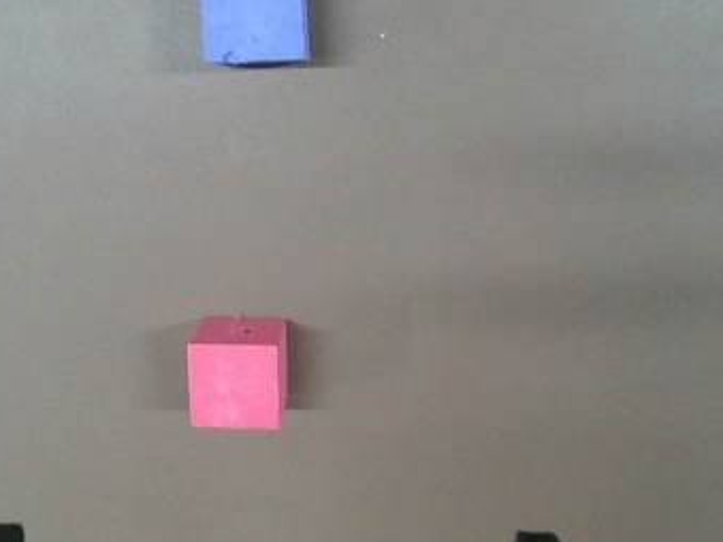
Does the surface at x=662, y=148 or the purple-blue cube located at x=256, y=13 sit farther from the camera? Answer: surface at x=662, y=148
Camera-to-red-pink cube located at x=239, y=376 range? Answer in centimeters. A rough figure will do. Number only. Answer: 54
Along the viewing direction, how far away is the surface at x=50, y=77? Answer in centimeters. A rough figure will do. Number only. Answer: 55
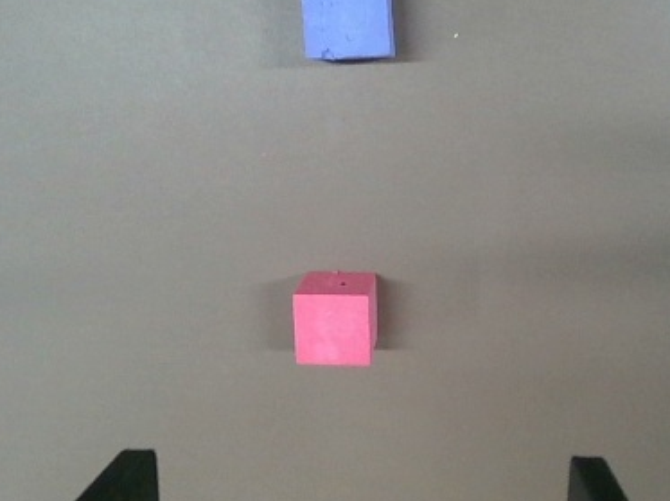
Does the purple-blue cube located at x=351, y=17 or the surface at x=149, y=496 sit farther from the camera? Answer: purple-blue cube located at x=351, y=17
Camera-to-surface at x=480, y=281 range? Answer in centimeters. A rough figure will do. Number only. Answer: 58
Along the viewing direction, how far away is the red-pink cube located at x=335, y=318? Answer in centimeters. A rough figure will do. Number only. Answer: 55
